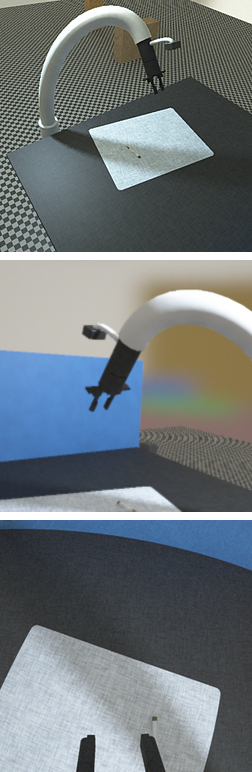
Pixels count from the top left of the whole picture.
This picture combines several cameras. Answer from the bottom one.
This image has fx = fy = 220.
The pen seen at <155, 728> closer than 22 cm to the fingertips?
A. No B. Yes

A.

